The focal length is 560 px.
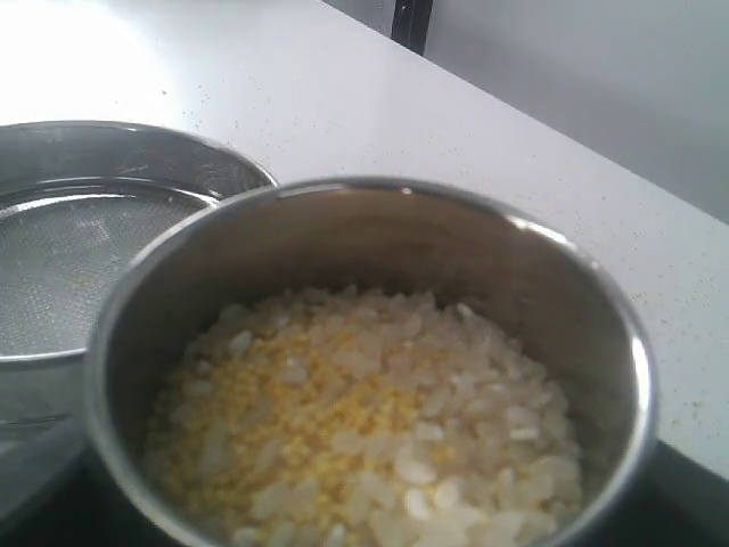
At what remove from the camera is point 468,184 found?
18.45 inches

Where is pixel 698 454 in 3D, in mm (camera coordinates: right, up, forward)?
(158, -96, 268)

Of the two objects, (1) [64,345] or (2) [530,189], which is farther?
(2) [530,189]

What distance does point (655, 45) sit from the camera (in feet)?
2.77

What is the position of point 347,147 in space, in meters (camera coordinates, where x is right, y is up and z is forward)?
(-0.014, 0.092, 0.504)

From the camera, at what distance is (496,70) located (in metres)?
1.12

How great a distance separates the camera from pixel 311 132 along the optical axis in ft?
1.71

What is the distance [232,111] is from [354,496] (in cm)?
51.9

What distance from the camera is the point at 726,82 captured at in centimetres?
77.8

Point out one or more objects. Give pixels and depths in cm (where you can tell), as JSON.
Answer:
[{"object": "cup", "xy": [376, 192]}, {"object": "grains", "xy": [365, 423], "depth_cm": 8.7}, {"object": "sieve", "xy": [80, 228], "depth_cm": 34.1}]

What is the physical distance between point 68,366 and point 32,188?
193 millimetres

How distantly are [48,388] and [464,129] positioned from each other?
452 millimetres

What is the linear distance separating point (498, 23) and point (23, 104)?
855 mm

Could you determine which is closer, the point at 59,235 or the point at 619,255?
the point at 59,235

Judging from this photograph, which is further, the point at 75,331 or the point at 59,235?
the point at 59,235

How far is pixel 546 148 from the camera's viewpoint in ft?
1.77

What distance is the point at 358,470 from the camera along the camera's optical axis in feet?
0.25

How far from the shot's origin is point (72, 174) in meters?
0.35
